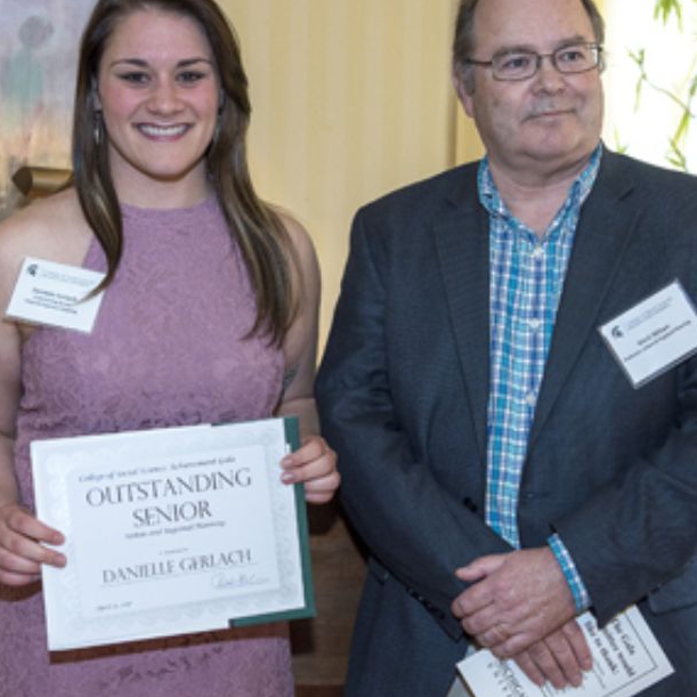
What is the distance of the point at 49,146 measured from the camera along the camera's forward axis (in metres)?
4.47

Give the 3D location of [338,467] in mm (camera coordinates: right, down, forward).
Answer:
(-17, 200, 1957)

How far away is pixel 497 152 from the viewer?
6.46 ft

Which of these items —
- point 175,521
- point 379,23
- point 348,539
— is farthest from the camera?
point 379,23

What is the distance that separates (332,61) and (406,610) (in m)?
2.95

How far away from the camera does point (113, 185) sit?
6.44 ft

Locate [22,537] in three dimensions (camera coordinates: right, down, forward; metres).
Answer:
(-0.48, 0.28, 1.71)

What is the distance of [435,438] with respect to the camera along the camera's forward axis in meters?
1.90

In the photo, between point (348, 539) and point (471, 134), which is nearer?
point (348, 539)

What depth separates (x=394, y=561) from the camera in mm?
1892

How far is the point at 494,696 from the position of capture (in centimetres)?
185

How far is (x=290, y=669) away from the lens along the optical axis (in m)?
2.03

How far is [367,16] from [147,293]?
110 inches

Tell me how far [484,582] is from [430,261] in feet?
1.78

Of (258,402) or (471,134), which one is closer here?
(258,402)

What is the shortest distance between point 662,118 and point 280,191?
3514 millimetres

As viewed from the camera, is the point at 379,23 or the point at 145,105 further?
the point at 379,23

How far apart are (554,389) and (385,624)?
50cm

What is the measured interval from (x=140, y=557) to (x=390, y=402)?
1.65 feet

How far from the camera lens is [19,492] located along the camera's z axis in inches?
75.9

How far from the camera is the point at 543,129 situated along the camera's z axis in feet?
6.22

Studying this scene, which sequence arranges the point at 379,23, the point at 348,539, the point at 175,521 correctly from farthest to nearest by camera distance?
the point at 379,23
the point at 348,539
the point at 175,521

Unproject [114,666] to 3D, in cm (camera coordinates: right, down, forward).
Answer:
(-38, 52, 189)
